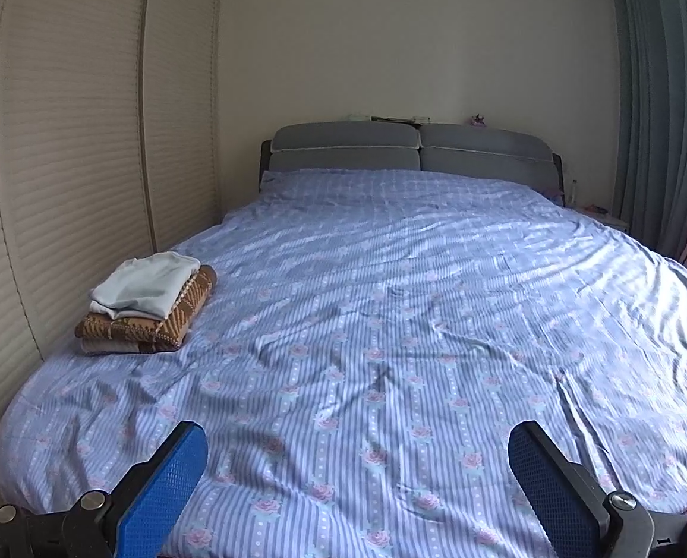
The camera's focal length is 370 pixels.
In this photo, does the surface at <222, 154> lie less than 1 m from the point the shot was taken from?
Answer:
nope
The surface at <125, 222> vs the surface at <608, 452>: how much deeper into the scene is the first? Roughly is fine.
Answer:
Around 1.2 m, I think.
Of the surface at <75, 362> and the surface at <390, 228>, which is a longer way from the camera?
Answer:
The farther one is the surface at <390, 228>.
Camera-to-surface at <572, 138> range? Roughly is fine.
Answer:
That's 2.1 m.
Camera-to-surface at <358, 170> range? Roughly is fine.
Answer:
Maybe 2.0 m.
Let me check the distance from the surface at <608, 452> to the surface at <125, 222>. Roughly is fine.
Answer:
Close to 1.8 m.
